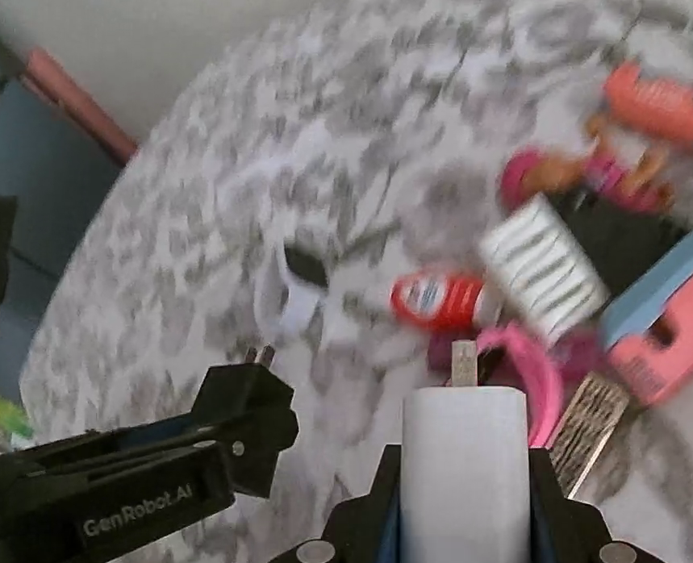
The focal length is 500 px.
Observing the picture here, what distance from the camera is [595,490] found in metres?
0.159

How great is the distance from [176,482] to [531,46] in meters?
0.346

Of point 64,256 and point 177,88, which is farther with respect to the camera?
point 64,256

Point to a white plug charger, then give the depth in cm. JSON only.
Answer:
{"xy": [464, 472], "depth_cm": 9.1}

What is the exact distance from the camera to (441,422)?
98 millimetres

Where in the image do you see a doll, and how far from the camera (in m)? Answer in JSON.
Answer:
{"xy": [581, 173], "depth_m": 0.204}

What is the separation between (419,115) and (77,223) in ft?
4.887

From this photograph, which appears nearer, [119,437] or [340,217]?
[119,437]

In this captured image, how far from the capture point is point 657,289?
15.4 cm

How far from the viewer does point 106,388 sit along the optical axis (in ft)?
1.456

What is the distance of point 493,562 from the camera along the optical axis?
0.081m

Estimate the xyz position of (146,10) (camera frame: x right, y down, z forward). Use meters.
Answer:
(-0.465, -0.584, 0.907)

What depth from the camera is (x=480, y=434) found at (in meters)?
0.094

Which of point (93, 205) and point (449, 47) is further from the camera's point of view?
point (93, 205)

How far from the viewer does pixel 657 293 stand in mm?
153

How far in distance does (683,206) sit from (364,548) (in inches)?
8.28

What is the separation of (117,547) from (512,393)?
99 millimetres

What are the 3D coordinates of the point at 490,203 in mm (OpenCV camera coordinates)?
(78, -44, 264)

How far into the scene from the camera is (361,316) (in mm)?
277
